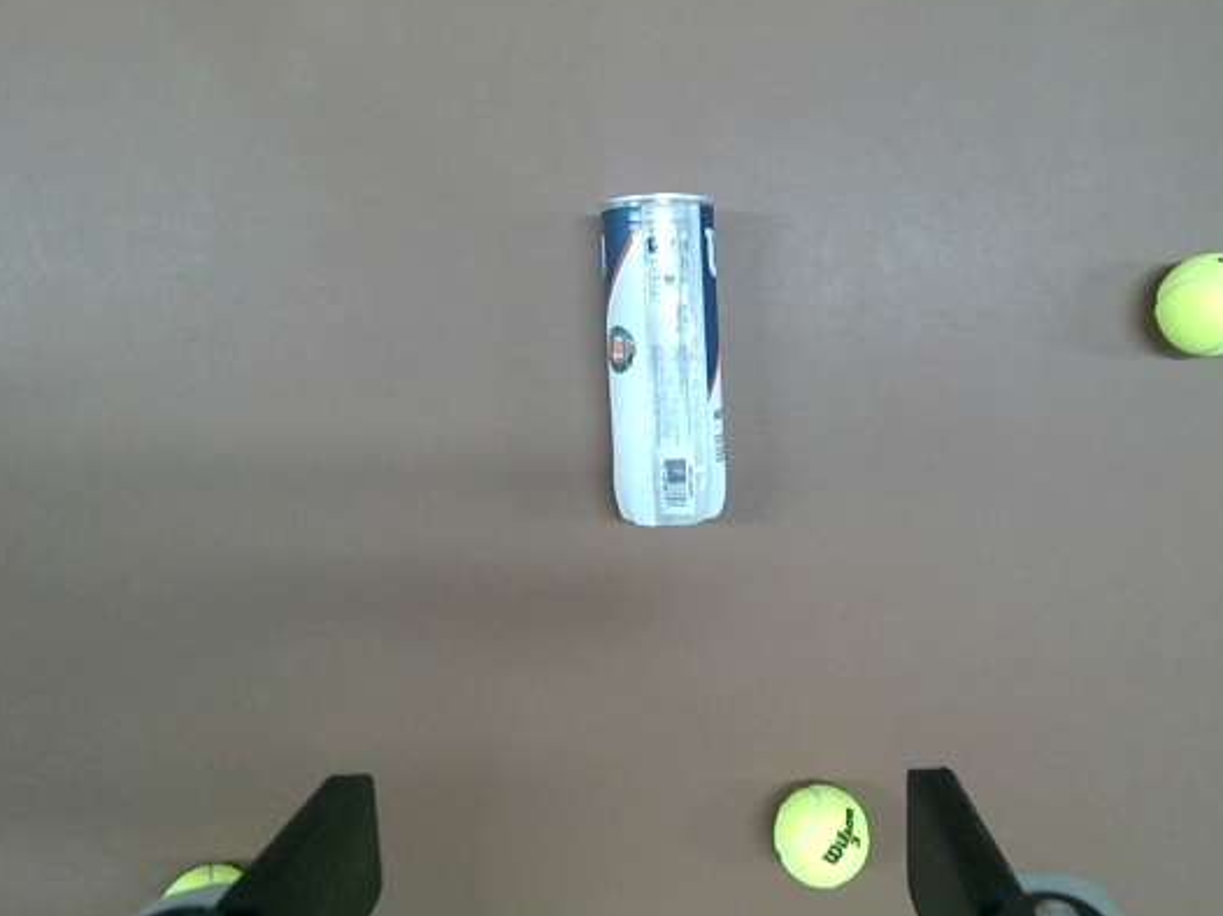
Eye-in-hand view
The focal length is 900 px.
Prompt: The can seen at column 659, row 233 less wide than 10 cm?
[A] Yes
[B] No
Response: [A]

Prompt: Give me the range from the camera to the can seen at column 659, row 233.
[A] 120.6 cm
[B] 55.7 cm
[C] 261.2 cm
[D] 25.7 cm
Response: [B]

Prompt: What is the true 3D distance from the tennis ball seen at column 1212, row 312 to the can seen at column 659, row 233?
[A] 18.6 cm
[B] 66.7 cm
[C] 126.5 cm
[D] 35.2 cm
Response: [D]

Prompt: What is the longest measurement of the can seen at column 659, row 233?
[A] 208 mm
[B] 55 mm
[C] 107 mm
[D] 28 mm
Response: [A]

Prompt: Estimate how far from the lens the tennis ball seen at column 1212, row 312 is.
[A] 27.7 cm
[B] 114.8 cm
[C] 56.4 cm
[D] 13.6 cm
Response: [C]

